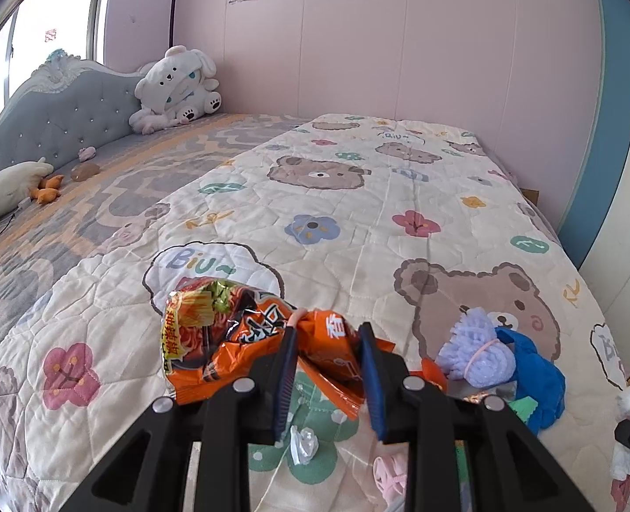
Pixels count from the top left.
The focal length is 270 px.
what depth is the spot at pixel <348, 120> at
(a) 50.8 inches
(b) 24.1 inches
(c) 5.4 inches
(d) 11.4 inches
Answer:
(a) 50.8 inches
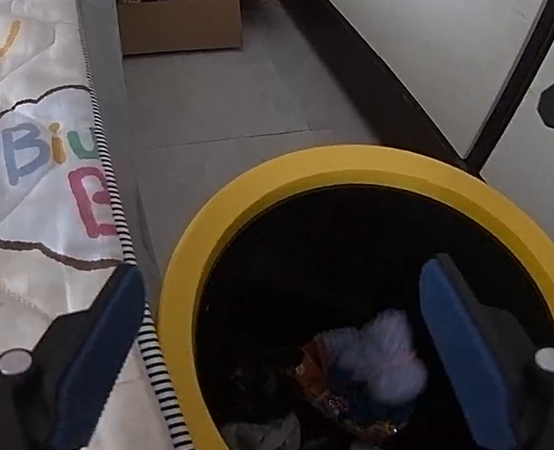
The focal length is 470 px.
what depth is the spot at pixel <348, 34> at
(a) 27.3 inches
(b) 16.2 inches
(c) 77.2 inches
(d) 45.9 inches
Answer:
(d) 45.9 inches
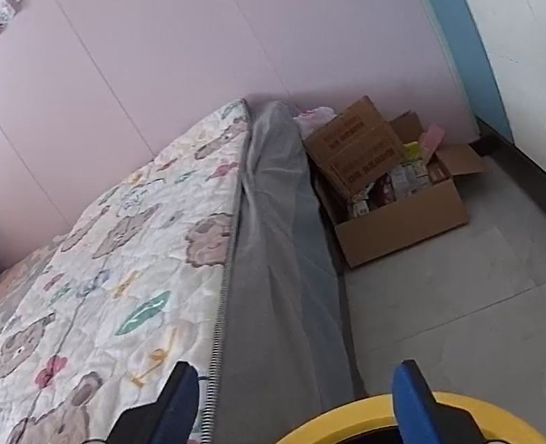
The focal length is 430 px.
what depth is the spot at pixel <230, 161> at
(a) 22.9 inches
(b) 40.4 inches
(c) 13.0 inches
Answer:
(b) 40.4 inches
